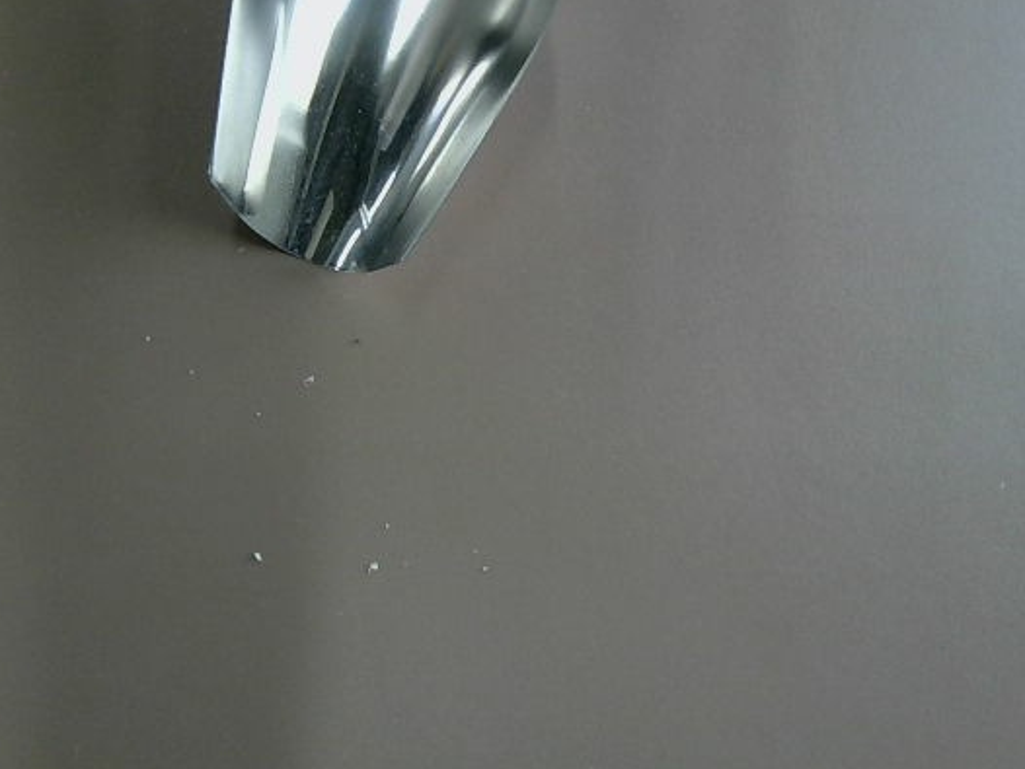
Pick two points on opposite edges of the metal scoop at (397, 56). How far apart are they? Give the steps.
Real size ≈ 9.2 cm
Edges: (227, 34), (523, 73)
Size in pixels = √((523 - 227)² + (73 - 34)²) = 299 px
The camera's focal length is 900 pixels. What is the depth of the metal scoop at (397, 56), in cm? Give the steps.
Depth = focal length · real size / size in pixels = 900 · 9.2 / 299 = 27.7 cm
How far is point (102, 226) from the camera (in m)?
0.306
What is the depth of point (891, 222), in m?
0.317
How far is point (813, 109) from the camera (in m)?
0.316
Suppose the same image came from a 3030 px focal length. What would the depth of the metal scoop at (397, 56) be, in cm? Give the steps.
Depth = focal length · real size / size in pixels = 3030 · 9.2 / 299 = 93.2 cm
